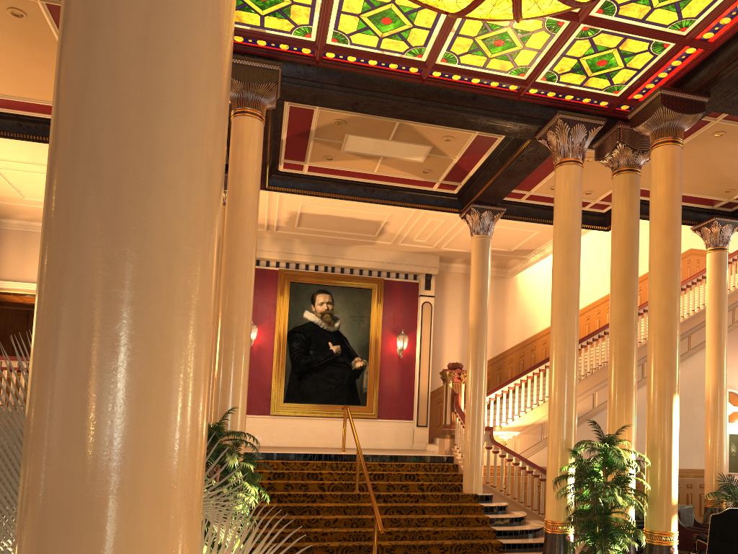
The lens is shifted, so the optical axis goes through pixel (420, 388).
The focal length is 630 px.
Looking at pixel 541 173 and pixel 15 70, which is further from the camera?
pixel 541 173

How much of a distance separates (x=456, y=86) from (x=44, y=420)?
7538 millimetres

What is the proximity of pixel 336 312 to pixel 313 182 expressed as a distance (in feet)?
15.8

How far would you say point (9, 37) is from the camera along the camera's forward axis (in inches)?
276

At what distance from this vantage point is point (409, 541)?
9.25m

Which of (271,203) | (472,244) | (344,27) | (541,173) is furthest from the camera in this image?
(271,203)

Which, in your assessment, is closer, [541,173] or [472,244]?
[541,173]

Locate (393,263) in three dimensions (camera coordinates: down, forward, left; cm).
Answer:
(-303, 1519, 65)

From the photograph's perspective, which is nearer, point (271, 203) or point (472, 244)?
point (472, 244)

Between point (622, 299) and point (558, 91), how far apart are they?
266 centimetres

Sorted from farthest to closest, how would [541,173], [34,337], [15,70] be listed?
[541,173] > [15,70] > [34,337]

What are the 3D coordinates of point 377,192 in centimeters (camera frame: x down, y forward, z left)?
(-340, 1089, 76)

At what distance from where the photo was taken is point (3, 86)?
8.04 metres

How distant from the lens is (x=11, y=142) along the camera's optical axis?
389 inches

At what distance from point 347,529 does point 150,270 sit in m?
8.39

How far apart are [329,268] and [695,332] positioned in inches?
334

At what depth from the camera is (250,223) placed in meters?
6.81

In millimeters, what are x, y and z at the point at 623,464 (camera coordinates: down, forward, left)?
(842, 7002, -2300)

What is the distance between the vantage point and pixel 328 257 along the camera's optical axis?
14789 mm

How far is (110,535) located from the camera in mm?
1171

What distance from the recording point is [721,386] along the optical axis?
11.0 metres

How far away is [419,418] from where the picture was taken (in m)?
15.4

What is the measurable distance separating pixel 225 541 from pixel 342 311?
13887mm
